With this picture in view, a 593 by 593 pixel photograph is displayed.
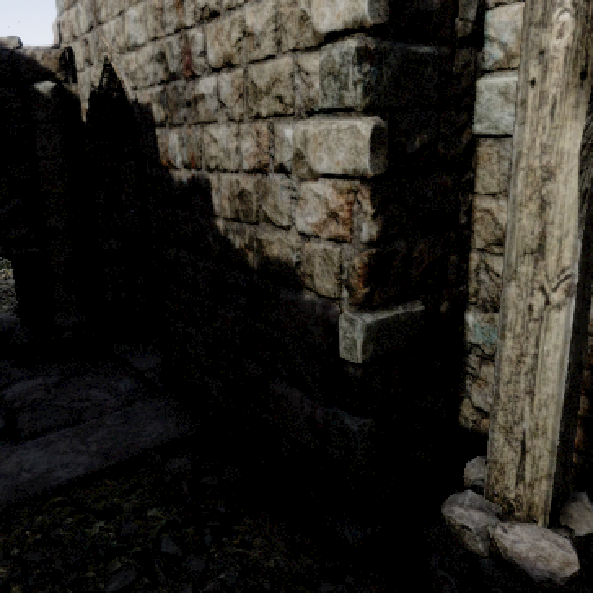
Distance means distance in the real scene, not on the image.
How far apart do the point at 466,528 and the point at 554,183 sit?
1.66 meters

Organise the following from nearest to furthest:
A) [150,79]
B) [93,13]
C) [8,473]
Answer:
[8,473] < [150,79] < [93,13]

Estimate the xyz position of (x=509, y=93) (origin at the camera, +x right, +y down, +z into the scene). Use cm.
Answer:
(136, -134, 361)

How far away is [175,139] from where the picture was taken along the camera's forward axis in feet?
16.2

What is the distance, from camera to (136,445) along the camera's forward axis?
5.14m

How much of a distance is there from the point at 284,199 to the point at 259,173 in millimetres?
347

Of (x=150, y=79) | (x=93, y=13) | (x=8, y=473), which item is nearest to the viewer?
(x=8, y=473)

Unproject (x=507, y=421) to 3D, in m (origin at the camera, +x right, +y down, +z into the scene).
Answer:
(0.94, 0.56, 2.65)

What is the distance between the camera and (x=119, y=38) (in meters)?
5.46

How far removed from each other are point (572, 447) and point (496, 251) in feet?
5.32

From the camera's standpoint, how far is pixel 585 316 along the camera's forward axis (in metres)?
2.53

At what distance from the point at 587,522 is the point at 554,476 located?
368mm

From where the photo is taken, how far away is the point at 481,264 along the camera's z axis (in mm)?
4099

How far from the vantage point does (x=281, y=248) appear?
402 centimetres

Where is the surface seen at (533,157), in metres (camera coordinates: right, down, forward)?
(0.94, -0.58, 2.29)

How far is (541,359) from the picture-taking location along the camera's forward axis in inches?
97.6

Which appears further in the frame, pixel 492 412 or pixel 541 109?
pixel 492 412

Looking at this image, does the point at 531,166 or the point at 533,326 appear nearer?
the point at 531,166

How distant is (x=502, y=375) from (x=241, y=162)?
2.55m

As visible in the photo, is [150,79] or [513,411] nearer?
[513,411]

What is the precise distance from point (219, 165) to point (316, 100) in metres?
1.32

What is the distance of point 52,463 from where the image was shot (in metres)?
4.82

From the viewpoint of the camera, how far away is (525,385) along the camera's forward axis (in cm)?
256
